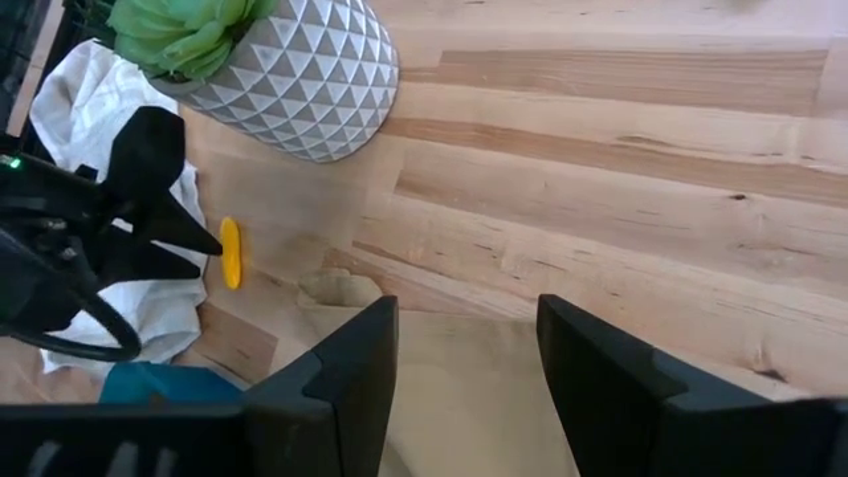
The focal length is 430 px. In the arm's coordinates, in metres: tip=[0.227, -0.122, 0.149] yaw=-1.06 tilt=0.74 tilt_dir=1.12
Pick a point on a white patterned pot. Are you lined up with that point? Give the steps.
White patterned pot: pixel (301, 90)
Where the gripper would land, going straight down: (581, 327)
Gap right in the picture ≈ -0.138 m
Gap up in the picture ≈ 0.142 m
Picture right, in the arm's axes = (cos(yaw), sin(yaw)) = (cos(-1.06), sin(-1.06)) = (0.489, -0.872)
Picture up, in the arm's axes = (-sin(yaw), cos(yaw)) = (0.872, 0.489)
Move = gap right × picture right + gap up × picture up = -0.138 × (0.489, -0.872) + 0.142 × (0.872, 0.489) = (0.056, 0.190) m
Target = tip + move = (0.227, -0.122) + (0.056, 0.190) = (0.283, 0.068) m
Distance to move = √(0.056² + 0.190²) = 0.198 m
Lined up (within 0.02 m)? 0.198 ≥ 0.02, so no
